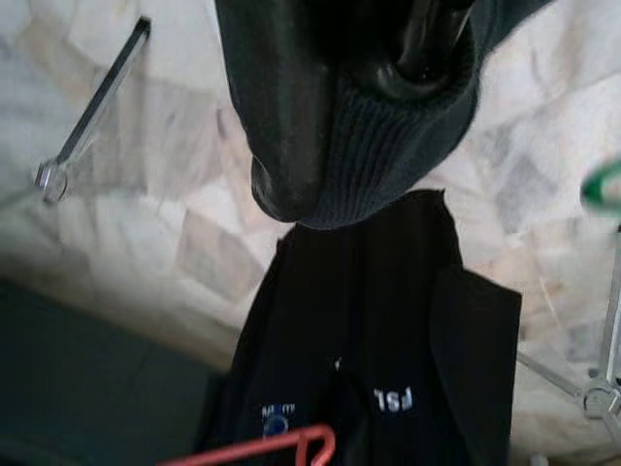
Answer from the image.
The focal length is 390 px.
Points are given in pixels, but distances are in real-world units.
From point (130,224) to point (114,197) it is 0.090 metres.
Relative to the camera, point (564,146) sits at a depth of 0.735 metres.
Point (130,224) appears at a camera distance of 1.112 metres.
